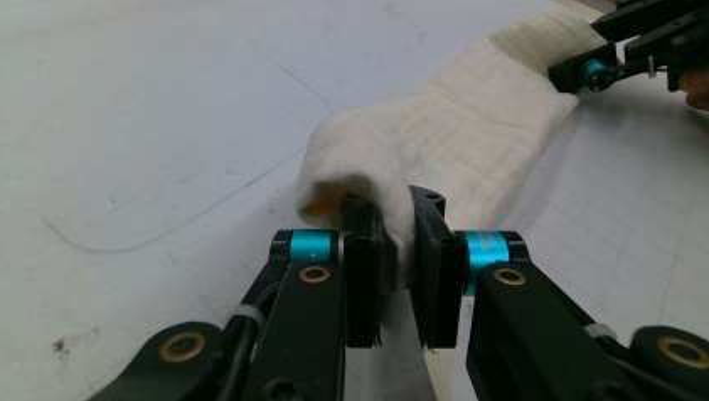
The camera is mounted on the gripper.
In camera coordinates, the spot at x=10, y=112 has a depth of 17.6 centimetres.
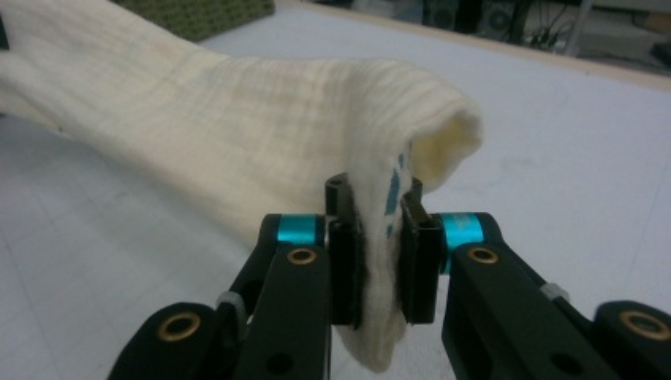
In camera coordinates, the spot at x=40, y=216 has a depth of 22.1 centimetres.
